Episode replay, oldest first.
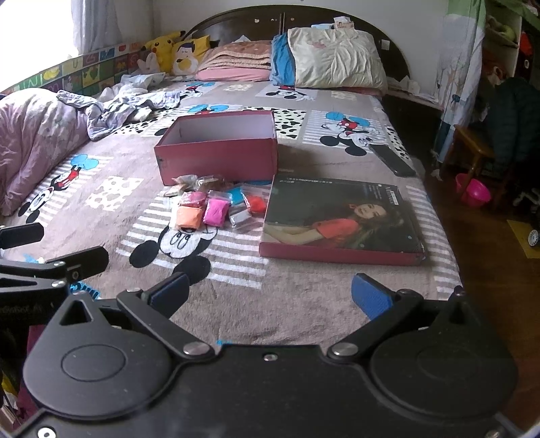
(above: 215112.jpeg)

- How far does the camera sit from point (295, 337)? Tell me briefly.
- About 0.31m from the camera.
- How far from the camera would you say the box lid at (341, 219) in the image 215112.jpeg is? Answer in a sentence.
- The box lid at (341, 219) in the image 215112.jpeg sits about 0.43m away.
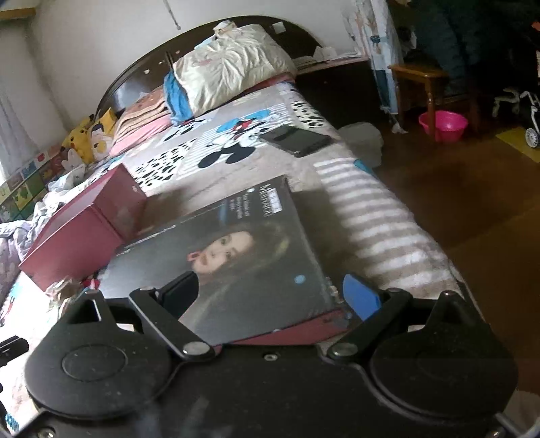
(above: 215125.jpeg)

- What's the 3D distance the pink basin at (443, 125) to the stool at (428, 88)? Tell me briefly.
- About 0.33m.
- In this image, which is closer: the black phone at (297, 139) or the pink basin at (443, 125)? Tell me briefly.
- The black phone, by the look of it.
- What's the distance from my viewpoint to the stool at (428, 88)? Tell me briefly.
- Somewhere near 0.89m.
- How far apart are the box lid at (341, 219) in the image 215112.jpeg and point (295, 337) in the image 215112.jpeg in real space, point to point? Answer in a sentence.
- It comes to 0.22m.
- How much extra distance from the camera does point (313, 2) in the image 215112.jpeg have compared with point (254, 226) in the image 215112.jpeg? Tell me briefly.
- 0.90m behind.
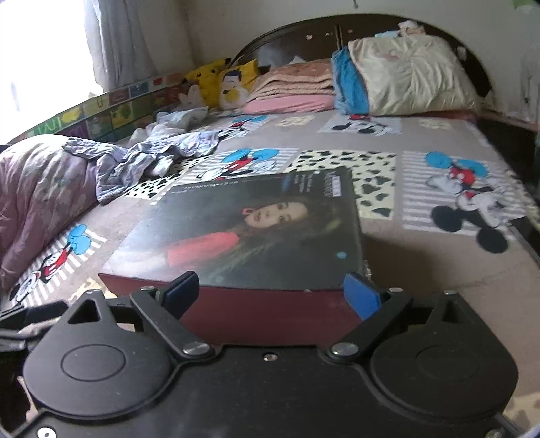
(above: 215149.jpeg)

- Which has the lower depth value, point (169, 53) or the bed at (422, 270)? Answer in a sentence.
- That's the bed at (422, 270).
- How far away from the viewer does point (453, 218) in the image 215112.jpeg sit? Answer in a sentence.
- I'd say 1.22m.
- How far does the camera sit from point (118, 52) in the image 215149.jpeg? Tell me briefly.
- 1.07m or so.
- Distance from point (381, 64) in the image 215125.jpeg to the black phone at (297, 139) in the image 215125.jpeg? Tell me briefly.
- Estimated: 1.27m.
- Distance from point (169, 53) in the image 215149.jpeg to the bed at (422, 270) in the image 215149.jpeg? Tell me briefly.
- 2.06m or so.
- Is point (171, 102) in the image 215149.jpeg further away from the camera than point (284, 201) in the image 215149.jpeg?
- Yes
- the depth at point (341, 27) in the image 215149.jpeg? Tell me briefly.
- Approximately 1.18m.
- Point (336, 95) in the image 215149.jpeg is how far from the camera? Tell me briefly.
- Estimated at 1.05m.
